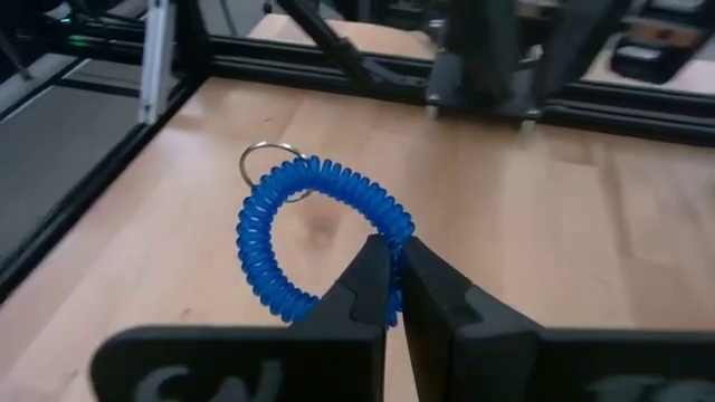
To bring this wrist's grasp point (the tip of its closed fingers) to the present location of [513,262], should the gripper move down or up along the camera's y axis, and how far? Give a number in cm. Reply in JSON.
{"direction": "down", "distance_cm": 3.1}

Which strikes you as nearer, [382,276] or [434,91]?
[382,276]

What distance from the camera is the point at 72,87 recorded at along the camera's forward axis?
45.6 centimetres

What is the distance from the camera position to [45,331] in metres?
0.261

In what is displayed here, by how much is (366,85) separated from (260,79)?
0.452ft

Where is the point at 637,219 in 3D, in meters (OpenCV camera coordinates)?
(0.254, 0.016, 0.325)

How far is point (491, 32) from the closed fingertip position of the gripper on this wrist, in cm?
14.6

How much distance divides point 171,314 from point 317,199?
0.497 ft

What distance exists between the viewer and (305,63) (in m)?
0.471

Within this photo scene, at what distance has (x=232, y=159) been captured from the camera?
0.375m

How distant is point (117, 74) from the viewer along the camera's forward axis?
1.560 ft

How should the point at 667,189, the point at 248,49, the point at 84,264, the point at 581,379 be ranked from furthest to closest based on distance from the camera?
1. the point at 248,49
2. the point at 667,189
3. the point at 84,264
4. the point at 581,379

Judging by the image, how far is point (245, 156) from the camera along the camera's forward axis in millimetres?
377

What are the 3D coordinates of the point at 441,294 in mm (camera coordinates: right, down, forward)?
(16, 18, 71)

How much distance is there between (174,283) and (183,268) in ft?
0.044

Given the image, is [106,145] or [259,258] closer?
[259,258]

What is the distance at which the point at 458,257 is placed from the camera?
0.301 metres

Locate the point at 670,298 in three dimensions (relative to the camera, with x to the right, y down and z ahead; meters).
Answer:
(0.243, 0.075, 0.278)

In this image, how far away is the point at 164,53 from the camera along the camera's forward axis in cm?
40.3

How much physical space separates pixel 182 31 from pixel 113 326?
1.152ft

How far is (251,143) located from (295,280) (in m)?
0.174

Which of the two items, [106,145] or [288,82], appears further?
[288,82]

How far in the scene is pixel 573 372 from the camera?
35mm

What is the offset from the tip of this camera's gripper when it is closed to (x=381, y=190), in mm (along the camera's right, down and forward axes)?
(-3, -22, 0)

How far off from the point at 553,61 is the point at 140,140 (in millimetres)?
393

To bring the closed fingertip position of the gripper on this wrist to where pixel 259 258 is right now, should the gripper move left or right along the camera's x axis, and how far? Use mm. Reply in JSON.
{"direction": "left", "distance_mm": 40}

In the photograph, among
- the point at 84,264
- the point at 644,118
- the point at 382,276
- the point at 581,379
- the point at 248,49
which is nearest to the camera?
the point at 581,379
